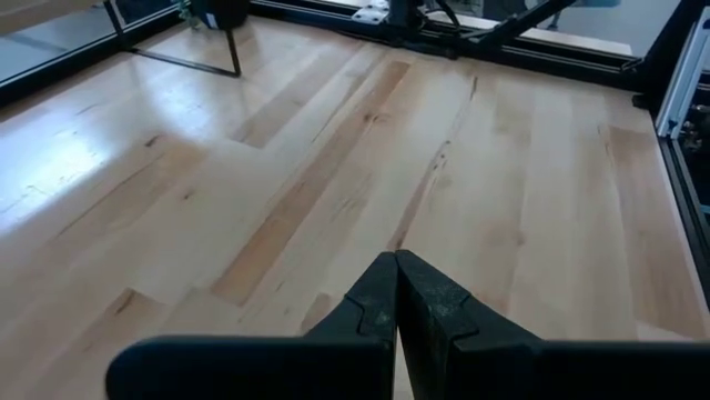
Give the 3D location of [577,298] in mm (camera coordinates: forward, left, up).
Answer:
(273, -169, -73)

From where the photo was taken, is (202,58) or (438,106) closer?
(438,106)

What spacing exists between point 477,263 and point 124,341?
0.26m

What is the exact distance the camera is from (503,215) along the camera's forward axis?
331 millimetres

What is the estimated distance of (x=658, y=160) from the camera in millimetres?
397

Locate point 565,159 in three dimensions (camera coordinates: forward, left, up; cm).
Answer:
(39.2, -22.9, 4.8)

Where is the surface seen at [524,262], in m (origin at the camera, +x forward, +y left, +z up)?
(0.294, -0.137, -0.049)

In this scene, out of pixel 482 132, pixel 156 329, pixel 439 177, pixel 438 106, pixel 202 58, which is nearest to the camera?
pixel 156 329

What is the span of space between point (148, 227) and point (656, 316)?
41.0 cm

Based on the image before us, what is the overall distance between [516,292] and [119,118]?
45.7 centimetres

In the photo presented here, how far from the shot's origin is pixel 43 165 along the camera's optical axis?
0.36 metres

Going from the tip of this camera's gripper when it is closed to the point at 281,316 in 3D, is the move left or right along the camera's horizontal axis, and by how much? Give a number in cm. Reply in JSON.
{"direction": "left", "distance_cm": 6.4}

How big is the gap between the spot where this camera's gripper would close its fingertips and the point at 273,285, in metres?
0.18

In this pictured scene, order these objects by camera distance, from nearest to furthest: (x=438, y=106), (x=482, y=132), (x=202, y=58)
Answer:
(x=482, y=132)
(x=438, y=106)
(x=202, y=58)

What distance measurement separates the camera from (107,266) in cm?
27.8

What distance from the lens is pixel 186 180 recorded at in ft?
1.14

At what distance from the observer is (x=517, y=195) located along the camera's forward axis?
350 millimetres

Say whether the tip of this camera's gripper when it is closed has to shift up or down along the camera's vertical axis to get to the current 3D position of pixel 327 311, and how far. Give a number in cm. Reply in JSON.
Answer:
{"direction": "down", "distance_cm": 5.9}

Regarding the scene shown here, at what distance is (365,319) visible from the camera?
6.4cm

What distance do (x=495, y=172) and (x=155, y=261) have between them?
1.065ft

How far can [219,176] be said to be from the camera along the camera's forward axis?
0.35 metres

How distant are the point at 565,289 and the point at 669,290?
8.5 cm

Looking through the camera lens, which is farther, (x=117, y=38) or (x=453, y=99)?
(x=117, y=38)

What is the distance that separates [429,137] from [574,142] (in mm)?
170

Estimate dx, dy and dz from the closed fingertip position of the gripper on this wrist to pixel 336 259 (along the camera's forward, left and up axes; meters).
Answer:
(0.180, 0.027, -0.026)

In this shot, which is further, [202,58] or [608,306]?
[202,58]

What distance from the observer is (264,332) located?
0.808 feet
